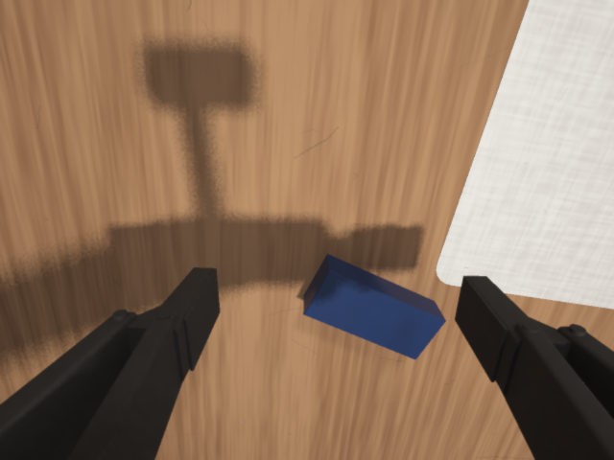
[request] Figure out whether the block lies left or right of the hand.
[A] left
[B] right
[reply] B
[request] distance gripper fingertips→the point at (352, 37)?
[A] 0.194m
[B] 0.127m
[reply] B
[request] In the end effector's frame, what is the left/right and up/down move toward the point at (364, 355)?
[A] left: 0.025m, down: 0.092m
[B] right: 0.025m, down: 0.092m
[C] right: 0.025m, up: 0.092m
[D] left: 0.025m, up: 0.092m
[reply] B
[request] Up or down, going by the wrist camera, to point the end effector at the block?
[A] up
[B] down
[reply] B
